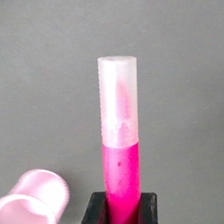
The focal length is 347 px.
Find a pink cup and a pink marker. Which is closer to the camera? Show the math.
Pink cup: pixel (27, 209), depth ~ 55.4 cm
Pink marker: pixel (119, 157), depth ~ 14.1 cm
Compare the depths: 14.1 < 55.4
Closer to the camera: pink marker
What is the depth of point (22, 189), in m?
0.508
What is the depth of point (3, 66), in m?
0.535
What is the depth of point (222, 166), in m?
0.559
